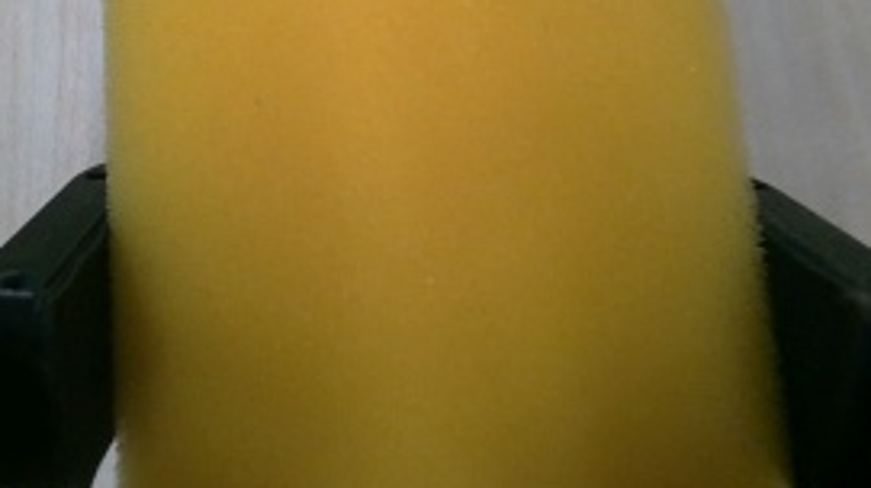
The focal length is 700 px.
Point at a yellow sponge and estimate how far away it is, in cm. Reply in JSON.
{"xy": [441, 313], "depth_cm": 6.9}
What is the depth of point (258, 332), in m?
0.070
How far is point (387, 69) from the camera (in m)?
0.071
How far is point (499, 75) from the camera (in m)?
0.071
